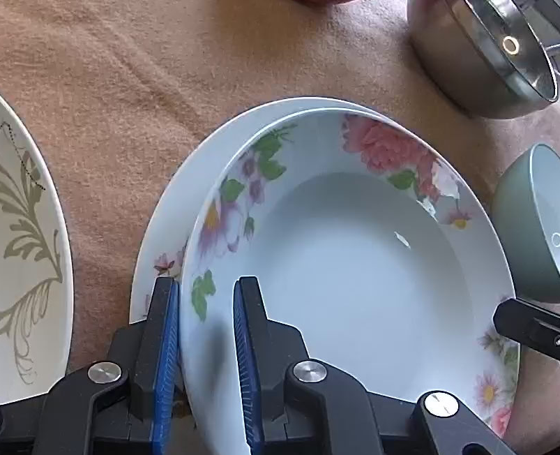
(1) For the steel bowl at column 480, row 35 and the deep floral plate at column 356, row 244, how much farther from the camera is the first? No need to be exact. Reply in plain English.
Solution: The steel bowl at column 480, row 35 sits 3 centimetres further back.
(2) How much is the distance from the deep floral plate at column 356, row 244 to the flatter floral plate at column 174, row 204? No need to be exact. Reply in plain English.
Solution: About 9 centimetres apart.
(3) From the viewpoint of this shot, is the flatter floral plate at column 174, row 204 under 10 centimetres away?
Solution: No
